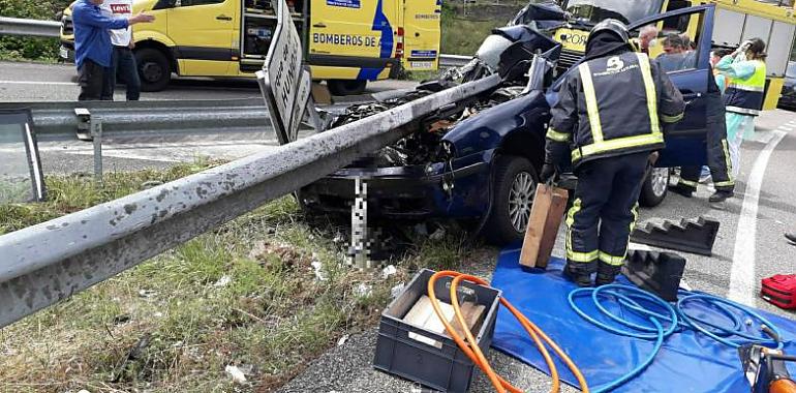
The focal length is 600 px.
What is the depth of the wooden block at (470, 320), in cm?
297.7
